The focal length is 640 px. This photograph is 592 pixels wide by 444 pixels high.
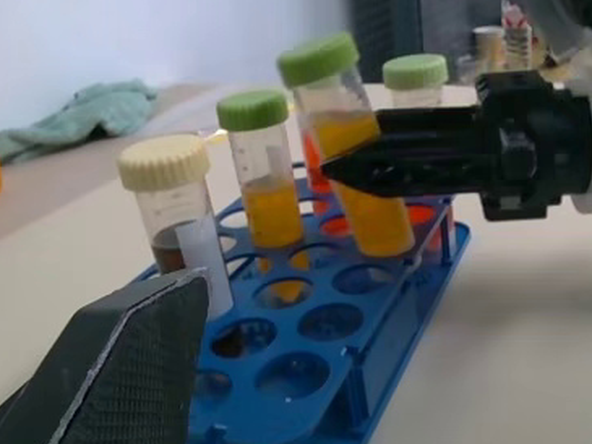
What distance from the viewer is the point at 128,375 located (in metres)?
0.07

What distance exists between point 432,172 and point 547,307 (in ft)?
0.34

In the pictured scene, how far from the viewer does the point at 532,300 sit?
1.066ft

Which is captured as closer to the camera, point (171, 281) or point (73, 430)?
point (73, 430)

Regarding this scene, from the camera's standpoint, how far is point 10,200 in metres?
0.61

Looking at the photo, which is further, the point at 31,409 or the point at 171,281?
the point at 171,281

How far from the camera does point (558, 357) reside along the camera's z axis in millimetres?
280

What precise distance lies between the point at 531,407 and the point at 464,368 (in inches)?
1.50

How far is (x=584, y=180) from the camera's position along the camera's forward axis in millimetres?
269

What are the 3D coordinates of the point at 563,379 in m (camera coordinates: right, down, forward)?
(0.117, 0.069, 0.267)

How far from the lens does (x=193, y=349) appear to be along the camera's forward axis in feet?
0.32

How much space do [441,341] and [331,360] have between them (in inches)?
3.68

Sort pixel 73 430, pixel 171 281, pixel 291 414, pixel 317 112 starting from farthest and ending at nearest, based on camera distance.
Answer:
pixel 317 112 → pixel 291 414 → pixel 171 281 → pixel 73 430

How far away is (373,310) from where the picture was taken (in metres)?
0.26

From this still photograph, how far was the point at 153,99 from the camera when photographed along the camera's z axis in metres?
0.85

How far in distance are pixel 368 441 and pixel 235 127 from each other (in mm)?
155

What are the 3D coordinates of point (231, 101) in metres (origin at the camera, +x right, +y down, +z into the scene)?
(-0.031, -0.059, 0.318)

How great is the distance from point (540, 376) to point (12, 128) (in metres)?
0.62

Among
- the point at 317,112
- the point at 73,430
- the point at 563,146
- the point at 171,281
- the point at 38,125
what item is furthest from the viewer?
the point at 38,125

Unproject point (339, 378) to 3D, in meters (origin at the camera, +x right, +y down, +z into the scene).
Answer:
(0.016, 0.057, 0.229)

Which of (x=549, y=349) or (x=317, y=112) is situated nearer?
(x=549, y=349)

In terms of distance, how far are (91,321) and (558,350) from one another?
0.26 meters

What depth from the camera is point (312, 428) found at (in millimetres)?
211
